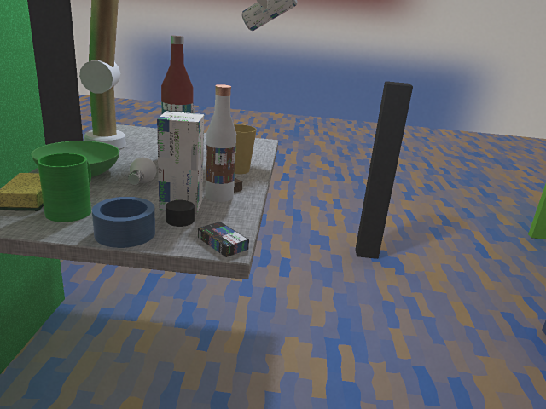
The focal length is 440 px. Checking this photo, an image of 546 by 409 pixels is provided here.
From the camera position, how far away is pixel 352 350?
5.219 ft

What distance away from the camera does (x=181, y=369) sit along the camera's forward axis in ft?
4.735

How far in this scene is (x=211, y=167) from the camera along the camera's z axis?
2.940 feet

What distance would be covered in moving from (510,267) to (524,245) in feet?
1.076

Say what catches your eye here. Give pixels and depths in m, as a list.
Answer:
- mug (65,187): 0.760 m
- box (223,239): 0.732 m
- cylinder (179,213): 0.793 m
- sponge (22,193): 0.798 m

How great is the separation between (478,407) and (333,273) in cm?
82.5

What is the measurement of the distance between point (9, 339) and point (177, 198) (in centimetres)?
95.2

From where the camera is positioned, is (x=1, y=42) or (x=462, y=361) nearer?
(x=1, y=42)

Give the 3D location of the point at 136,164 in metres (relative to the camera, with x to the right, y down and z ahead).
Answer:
(-0.291, -0.085, 0.949)

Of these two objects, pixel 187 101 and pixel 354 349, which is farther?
pixel 354 349

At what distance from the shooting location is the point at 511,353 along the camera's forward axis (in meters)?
1.647

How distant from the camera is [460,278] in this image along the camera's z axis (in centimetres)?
211.4

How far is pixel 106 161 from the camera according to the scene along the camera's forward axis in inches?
37.45

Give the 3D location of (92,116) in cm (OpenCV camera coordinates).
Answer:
(-46.8, -22.9, 115.2)

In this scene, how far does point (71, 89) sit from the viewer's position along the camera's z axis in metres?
2.605

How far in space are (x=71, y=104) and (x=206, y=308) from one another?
1.620 metres

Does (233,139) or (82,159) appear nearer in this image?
(82,159)

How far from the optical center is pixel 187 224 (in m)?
0.809
